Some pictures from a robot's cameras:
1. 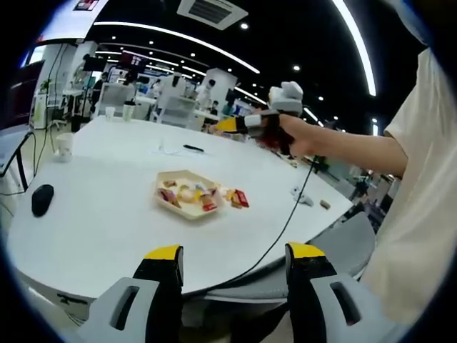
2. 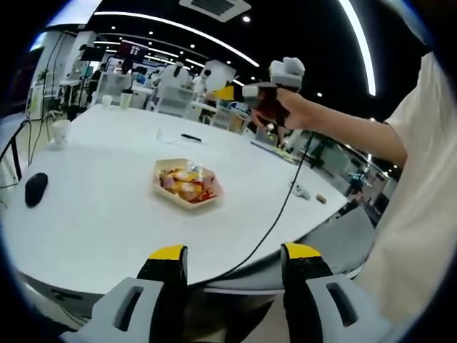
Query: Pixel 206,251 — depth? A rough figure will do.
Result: 27 cm or so.
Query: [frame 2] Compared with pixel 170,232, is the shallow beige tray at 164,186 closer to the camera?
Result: No.
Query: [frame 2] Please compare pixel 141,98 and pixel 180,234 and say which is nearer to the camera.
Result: Closer: pixel 180,234
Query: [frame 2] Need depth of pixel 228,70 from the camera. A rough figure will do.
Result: Depth: 499 cm.
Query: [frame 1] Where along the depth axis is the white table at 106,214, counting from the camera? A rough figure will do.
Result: Somewhere near 24 cm.
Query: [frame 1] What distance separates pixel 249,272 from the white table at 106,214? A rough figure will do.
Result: My estimate is 34 cm.
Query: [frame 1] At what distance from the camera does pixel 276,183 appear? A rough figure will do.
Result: 85 cm or so.
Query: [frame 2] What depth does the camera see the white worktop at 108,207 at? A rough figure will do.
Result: Depth: 23 cm.
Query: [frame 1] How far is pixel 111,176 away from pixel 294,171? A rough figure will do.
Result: Estimated: 138 cm.
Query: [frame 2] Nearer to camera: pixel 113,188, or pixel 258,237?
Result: Pixel 113,188 is nearer the lens.
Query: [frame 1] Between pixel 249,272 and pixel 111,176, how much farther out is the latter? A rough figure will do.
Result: Looks like 7 cm.
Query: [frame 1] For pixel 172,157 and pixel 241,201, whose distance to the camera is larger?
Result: Pixel 172,157 is the more distant one.
